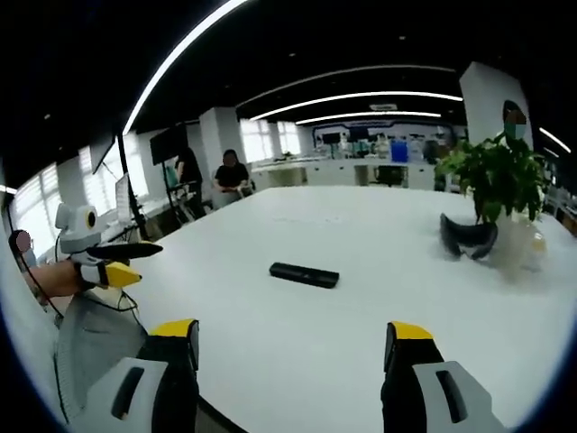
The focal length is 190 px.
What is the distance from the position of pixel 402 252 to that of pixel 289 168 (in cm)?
256.0

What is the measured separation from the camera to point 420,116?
3.121 meters

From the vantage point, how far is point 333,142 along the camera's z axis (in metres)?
4.116

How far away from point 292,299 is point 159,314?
289 mm

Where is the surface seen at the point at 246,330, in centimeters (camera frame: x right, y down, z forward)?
(-7.0, 16.4, 27.3)

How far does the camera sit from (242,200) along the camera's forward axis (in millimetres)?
1135

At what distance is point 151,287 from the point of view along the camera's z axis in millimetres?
399

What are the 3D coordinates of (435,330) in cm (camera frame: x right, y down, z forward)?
(21.8, 15.2, 19.4)

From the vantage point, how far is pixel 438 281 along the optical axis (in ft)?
0.918

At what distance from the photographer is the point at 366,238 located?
491 mm

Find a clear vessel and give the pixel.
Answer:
[522, 248]

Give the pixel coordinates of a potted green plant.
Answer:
(494, 176)

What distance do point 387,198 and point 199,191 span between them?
202.7 cm

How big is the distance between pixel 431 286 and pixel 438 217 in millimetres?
390

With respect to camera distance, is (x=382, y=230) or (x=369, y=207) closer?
(x=382, y=230)

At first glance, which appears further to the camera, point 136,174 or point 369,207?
point 136,174

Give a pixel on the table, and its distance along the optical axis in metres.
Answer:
[379, 216], 0.609 metres

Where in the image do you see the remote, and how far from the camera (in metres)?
(304, 274), 0.370 metres

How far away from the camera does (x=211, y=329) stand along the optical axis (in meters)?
0.275

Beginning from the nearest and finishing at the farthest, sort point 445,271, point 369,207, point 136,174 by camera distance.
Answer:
point 445,271, point 369,207, point 136,174

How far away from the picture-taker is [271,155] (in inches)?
179.90
